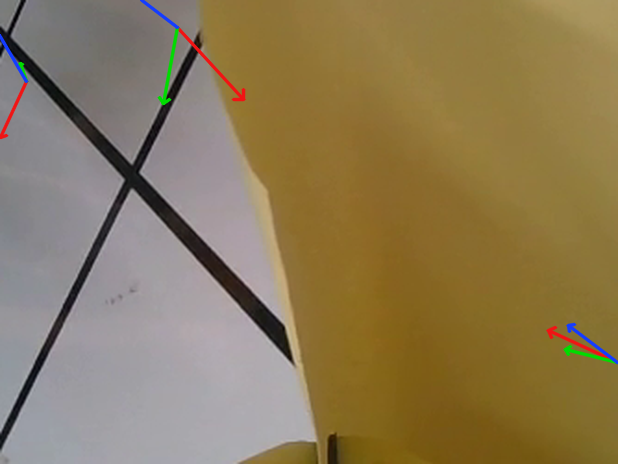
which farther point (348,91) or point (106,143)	point (106,143)
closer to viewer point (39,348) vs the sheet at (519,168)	sheet at (519,168)
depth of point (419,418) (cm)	10.8
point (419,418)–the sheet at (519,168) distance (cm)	3.9
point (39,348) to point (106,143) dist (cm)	5.5
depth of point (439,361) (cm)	10.8
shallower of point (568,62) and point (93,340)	point (568,62)
